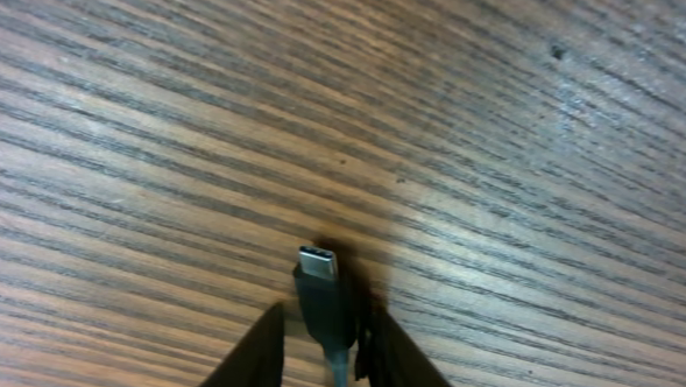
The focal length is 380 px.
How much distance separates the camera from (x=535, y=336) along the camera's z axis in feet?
0.320

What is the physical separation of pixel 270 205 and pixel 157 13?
38 mm

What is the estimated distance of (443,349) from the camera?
0.101 m

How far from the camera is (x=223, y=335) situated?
3.88 inches

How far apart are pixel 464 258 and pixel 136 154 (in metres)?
0.069

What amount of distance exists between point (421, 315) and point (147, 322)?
0.230 ft

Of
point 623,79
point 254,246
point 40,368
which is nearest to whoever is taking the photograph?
point 623,79

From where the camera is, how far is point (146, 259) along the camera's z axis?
8.3 centimetres

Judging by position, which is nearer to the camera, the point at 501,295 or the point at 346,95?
the point at 346,95

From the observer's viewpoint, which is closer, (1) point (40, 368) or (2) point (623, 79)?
(2) point (623, 79)

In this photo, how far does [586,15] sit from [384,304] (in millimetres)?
68

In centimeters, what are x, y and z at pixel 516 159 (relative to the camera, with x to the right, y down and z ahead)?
(3.1, -0.6, 6.9)

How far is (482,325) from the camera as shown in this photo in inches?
3.75

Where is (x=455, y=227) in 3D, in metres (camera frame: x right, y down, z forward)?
(0.023, 0.007, 0.078)

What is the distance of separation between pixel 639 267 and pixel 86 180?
0.383 ft

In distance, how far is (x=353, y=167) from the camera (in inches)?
2.75

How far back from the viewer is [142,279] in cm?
8.7

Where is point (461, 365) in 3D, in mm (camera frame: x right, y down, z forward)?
(33, 47, 105)

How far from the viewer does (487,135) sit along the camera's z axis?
66 millimetres

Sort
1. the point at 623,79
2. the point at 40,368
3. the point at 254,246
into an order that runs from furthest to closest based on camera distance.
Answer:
the point at 40,368
the point at 254,246
the point at 623,79

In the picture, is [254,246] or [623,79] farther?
[254,246]

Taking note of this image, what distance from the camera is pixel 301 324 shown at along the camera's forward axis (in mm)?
95
